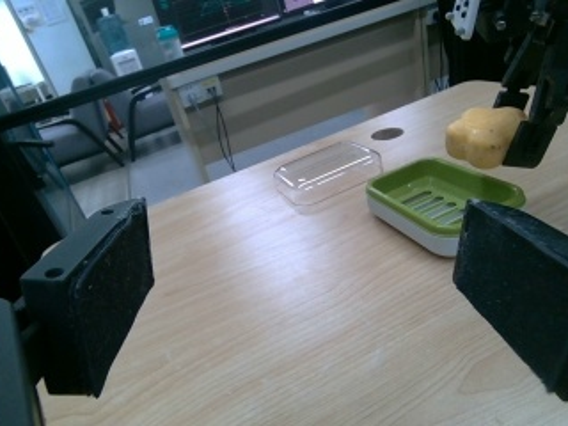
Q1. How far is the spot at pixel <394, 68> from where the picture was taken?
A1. 64.0 inches

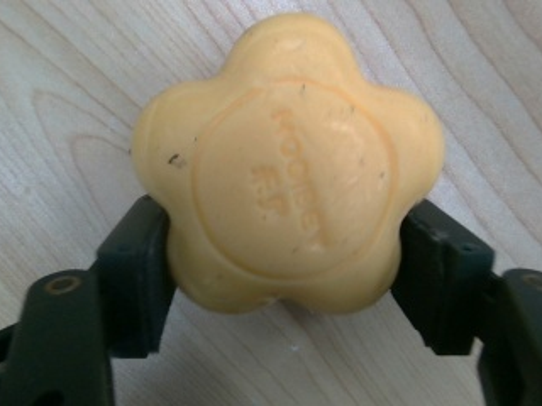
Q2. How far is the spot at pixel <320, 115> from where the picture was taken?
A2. 2.4 inches

